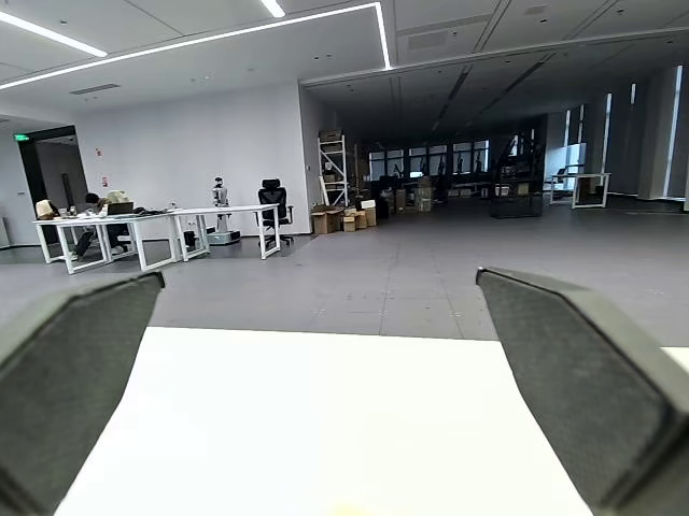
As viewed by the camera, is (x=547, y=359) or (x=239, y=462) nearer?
(x=547, y=359)

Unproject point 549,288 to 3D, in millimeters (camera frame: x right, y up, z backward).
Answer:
(43, -4, -67)

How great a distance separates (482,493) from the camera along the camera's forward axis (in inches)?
10.34

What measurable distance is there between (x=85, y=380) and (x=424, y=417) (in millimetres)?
353

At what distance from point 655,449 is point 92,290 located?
102 mm

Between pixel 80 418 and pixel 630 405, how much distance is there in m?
0.096

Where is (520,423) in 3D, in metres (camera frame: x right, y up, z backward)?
(0.186, -0.159, -0.340)

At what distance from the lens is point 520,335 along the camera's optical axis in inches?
3.02

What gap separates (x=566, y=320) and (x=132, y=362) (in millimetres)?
100

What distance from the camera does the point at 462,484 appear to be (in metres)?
0.273

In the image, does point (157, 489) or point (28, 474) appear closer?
point (28, 474)

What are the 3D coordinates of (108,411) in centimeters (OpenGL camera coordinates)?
(-5.2, -3.1, -7.2)

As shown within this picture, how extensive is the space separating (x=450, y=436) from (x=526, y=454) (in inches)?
2.64

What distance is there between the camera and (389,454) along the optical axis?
1.017 feet

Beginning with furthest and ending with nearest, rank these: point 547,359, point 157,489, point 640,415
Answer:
point 157,489 > point 547,359 > point 640,415

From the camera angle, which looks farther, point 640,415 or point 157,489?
point 157,489

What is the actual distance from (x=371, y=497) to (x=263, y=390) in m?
0.205

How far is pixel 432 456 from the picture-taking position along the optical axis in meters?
0.304

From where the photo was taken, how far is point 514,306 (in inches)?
3.09

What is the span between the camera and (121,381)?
7.8 cm

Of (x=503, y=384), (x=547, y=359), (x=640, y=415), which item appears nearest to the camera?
(x=640, y=415)

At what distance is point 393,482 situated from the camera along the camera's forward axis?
0.279 m

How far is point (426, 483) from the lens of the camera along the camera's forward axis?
27.6 centimetres
